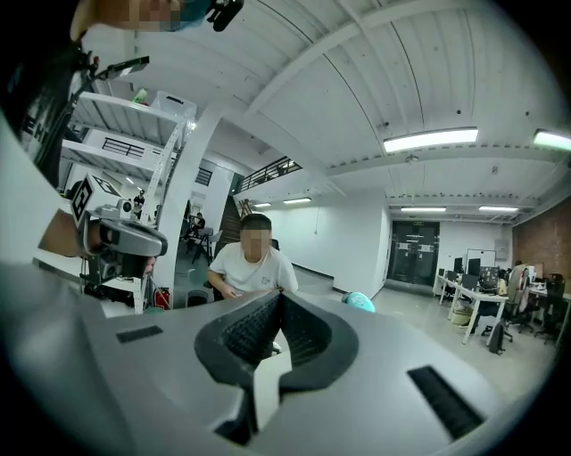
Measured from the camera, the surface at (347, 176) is 116.7 in away.
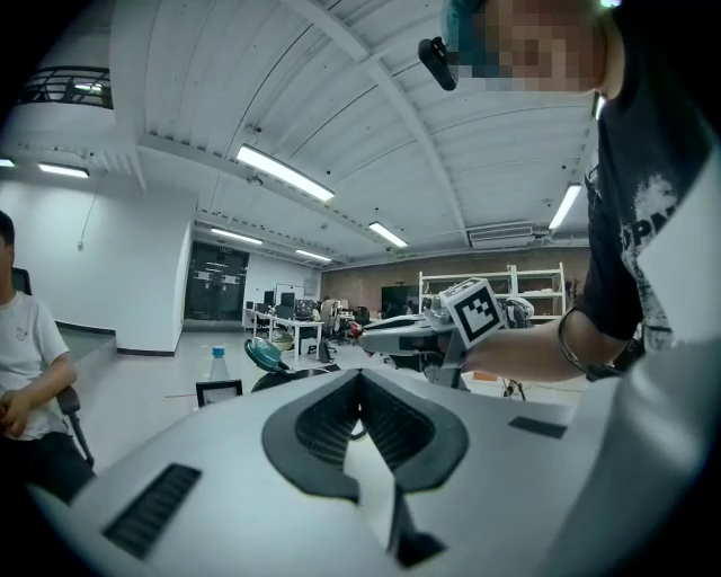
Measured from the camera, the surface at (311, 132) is 55.2 in away.
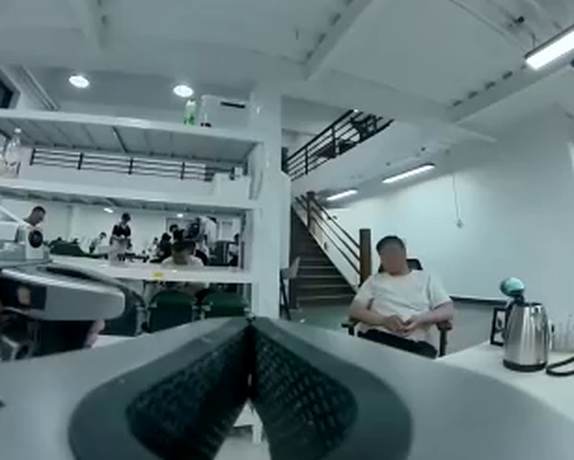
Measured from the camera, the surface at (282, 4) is 64.9 in away.
